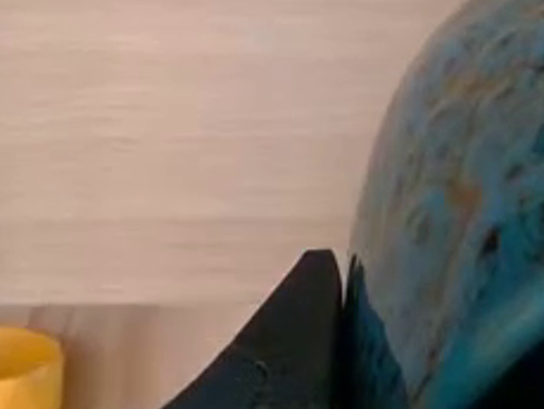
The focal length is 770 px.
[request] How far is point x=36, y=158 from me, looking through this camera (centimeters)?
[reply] 20.9
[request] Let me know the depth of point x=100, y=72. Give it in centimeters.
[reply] 20.6
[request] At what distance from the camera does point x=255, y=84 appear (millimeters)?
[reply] 200
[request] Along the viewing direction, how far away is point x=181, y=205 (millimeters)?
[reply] 204
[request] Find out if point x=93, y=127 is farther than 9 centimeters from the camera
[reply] yes
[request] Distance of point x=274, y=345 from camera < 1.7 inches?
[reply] no
